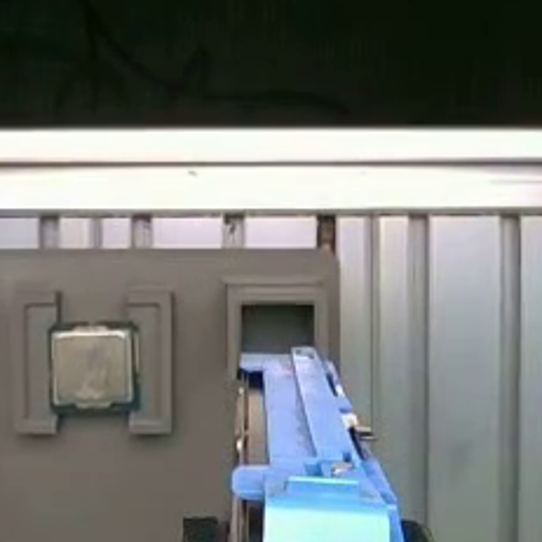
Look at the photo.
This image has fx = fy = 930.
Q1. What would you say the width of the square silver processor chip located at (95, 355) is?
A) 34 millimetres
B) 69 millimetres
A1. A

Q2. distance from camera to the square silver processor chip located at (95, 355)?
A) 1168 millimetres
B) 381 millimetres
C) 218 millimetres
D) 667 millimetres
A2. B

